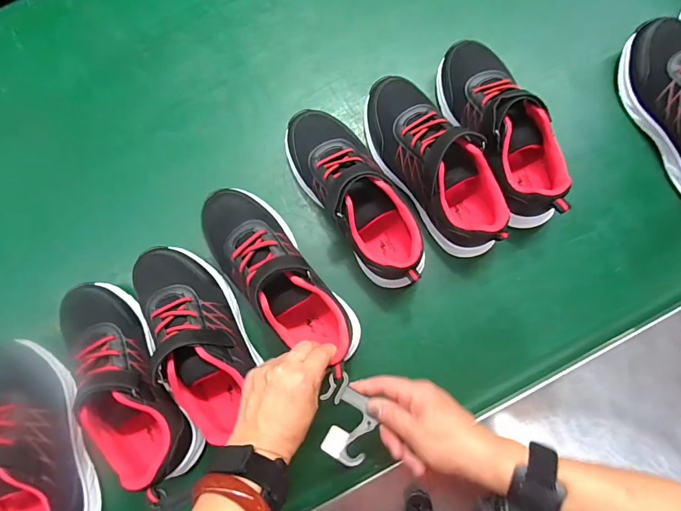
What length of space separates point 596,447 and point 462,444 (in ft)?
0.67

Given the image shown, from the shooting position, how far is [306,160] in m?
0.45

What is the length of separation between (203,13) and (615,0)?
1.918 feet

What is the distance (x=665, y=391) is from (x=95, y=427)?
606 millimetres

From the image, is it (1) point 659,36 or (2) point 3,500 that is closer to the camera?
(2) point 3,500

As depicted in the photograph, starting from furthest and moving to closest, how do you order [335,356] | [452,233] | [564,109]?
1. [564,109]
2. [452,233]
3. [335,356]

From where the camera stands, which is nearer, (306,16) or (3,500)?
(3,500)

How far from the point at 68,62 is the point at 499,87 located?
585 millimetres

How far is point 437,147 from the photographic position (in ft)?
1.32

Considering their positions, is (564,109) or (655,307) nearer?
(655,307)

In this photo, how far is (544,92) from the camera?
51.0 cm

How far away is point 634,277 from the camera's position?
1.502ft

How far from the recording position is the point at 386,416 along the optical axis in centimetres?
35.4

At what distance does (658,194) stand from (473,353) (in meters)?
0.32

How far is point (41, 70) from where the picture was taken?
0.55 m

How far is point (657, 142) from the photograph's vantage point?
48.3cm

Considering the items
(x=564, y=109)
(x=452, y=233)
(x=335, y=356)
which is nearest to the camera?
(x=335, y=356)

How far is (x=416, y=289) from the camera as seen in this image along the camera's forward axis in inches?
18.50

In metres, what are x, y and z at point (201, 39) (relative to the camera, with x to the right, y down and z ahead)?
(-0.189, -0.295, 0.524)

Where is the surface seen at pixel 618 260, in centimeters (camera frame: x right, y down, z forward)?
(33.7, 0.6, 46.6)

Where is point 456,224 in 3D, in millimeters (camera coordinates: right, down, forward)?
(127, -34, 422)

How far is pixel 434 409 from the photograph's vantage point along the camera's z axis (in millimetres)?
333

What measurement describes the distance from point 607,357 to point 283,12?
602mm
